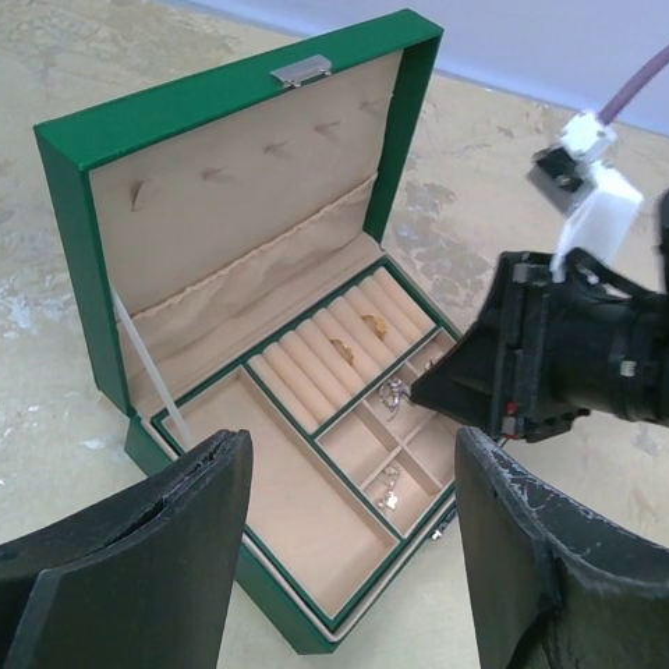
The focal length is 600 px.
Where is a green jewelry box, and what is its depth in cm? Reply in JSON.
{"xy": [264, 328], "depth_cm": 39.2}
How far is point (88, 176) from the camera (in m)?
0.208
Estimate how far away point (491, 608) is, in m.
0.102
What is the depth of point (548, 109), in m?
0.773
